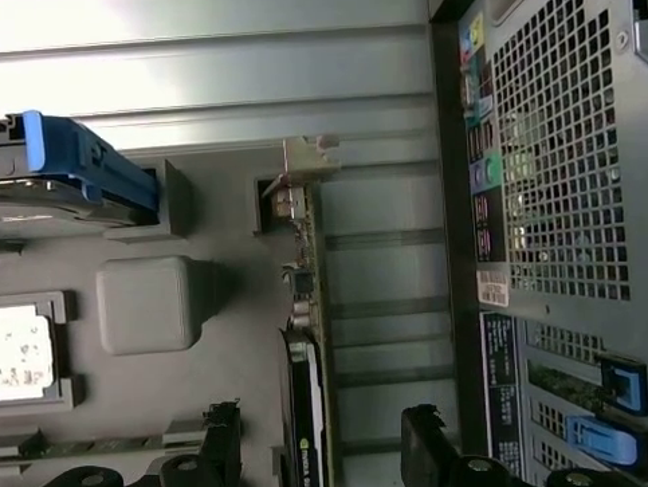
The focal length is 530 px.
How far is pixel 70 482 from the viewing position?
87 mm

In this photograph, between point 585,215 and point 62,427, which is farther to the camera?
point 62,427

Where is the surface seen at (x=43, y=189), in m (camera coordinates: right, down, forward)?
(-0.084, -0.016, 0.153)

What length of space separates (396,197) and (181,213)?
4.79 inches

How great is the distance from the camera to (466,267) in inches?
11.53

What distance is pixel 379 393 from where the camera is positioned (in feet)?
1.001

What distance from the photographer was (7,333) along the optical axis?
0.880 ft

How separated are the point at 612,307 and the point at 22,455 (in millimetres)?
279

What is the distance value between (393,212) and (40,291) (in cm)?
20.2

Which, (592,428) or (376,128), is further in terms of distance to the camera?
(376,128)

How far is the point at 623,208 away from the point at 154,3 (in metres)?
0.265

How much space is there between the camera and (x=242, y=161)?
0.298 metres

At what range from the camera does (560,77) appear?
201 millimetres

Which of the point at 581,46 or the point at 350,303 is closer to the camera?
the point at 581,46

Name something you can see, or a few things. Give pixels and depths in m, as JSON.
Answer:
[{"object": "gpu", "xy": [307, 392], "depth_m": 0.220}]

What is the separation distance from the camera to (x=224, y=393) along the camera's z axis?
293 mm

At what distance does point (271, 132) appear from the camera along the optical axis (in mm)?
306

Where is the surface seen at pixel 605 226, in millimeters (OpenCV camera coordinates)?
(92, -6, 178)
